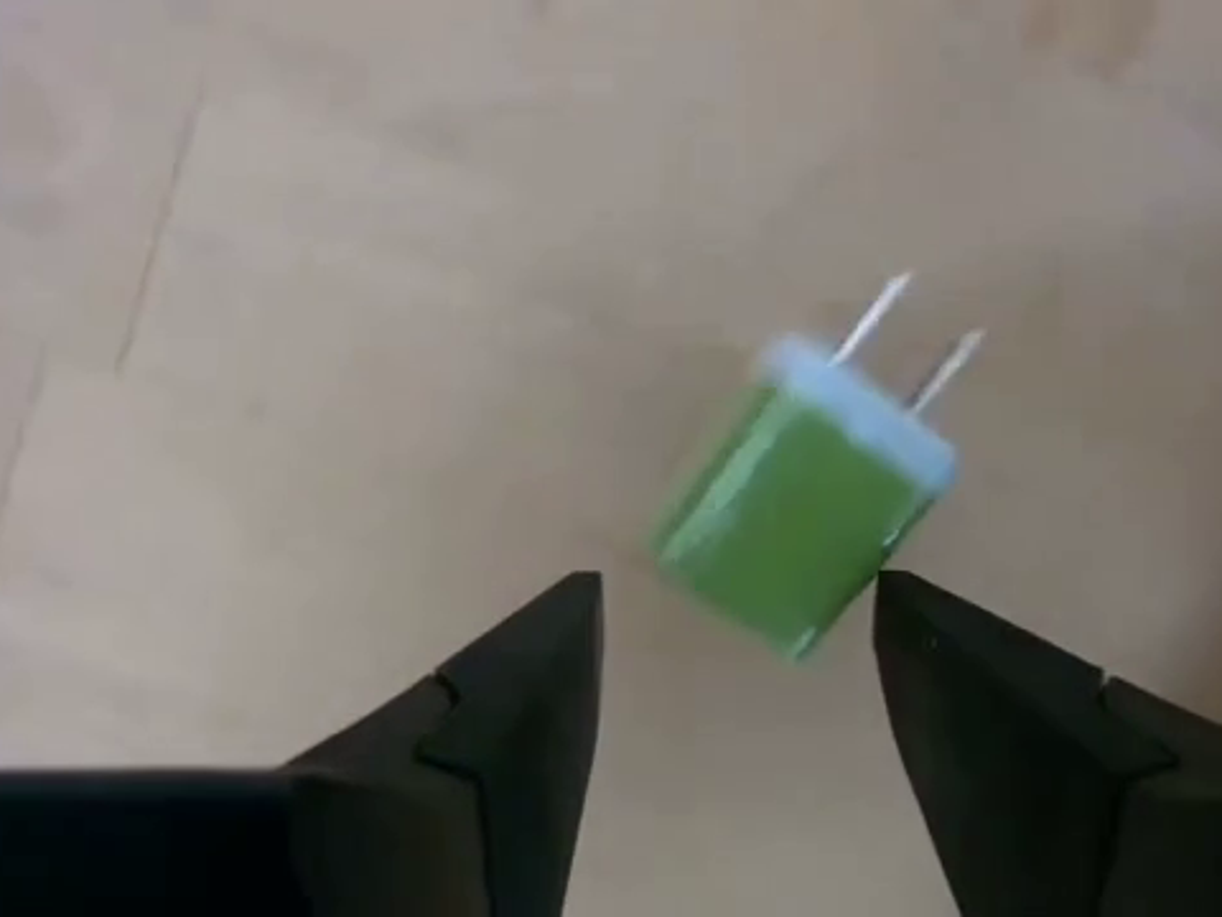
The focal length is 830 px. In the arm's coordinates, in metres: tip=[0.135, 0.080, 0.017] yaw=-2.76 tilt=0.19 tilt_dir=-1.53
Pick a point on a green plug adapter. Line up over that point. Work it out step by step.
Green plug adapter: at (803, 500)
Spot straight below the gripper: (734, 596)
Gap right in the picture ≈ 0.009 m
Gap up in the picture ≈ 0.014 m
Picture right, in the arm's axes = (cos(yaw), sin(yaw)) = (cos(-2.76), sin(-2.76)) = (-0.928, -0.372)
Picture up, in the arm's axes = (-sin(yaw), cos(yaw)) = (0.372, -0.928)
Move = gap right * picture right + gap up * picture up = 0.009 * (-0.928, -0.372) + 0.014 * (0.372, -0.928) = (-0.003, -0.016) m
Goal = tip + move = (0.135, 0.080) + (-0.003, -0.016) = (0.132, 0.064) m
Distance to move = sqrt((-0.003)^2 + (-0.016)^2) = 0.016 m
Lined up before moving (within 0.02 m)? 0.016 < 0.02, so yes
